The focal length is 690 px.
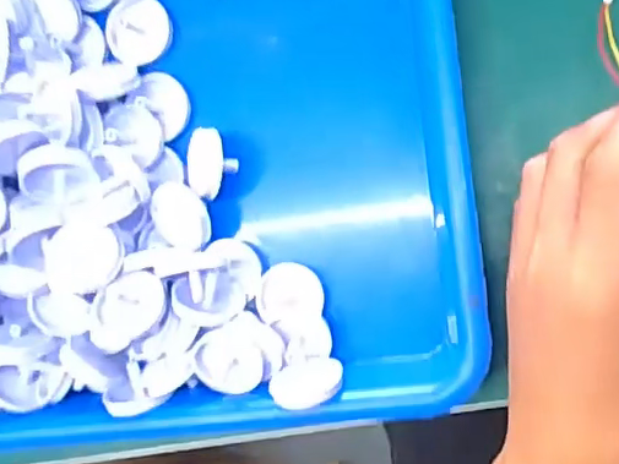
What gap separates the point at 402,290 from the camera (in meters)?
0.310

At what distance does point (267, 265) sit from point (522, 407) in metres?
0.135

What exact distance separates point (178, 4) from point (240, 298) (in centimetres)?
14.1

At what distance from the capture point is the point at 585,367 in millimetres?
226

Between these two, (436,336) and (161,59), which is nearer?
(436,336)

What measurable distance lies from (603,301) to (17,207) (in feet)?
0.848

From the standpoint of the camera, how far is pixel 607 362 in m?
0.222

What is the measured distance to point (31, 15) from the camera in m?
0.351

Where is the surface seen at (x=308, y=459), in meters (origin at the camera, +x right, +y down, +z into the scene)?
(0.005, 0.352, 1.075)

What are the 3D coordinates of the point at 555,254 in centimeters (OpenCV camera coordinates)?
(8.9, 0.8, 23.7)

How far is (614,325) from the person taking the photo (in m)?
0.220

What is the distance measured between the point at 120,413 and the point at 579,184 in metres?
0.227

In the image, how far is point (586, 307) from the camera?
221 mm

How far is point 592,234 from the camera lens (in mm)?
226

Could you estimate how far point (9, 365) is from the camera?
353mm

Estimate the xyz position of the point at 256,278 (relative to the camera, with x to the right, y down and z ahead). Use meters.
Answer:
(-0.022, 0.022, 0.328)

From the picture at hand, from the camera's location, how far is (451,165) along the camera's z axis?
0.922 feet

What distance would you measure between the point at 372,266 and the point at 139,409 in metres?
0.124

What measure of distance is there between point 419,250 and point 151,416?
0.471 ft
